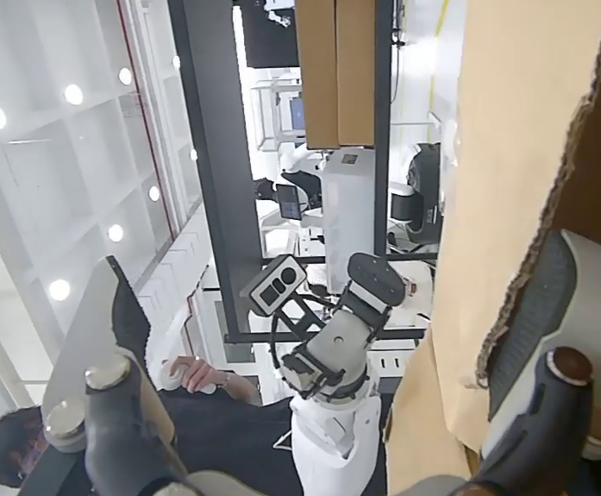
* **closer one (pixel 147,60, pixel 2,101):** pixel 2,101
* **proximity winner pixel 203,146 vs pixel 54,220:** pixel 203,146
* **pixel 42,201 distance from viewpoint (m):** 4.20
